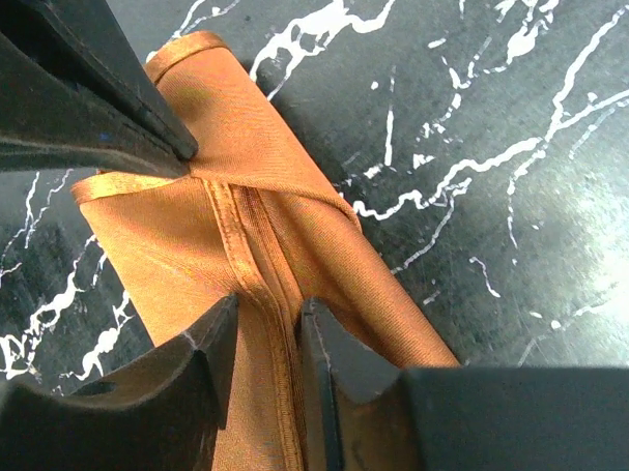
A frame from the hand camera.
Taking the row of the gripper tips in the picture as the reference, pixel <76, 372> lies below it.
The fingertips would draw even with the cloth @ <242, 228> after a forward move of 1.8 centimetres.
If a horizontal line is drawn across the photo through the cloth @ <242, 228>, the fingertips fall below it.
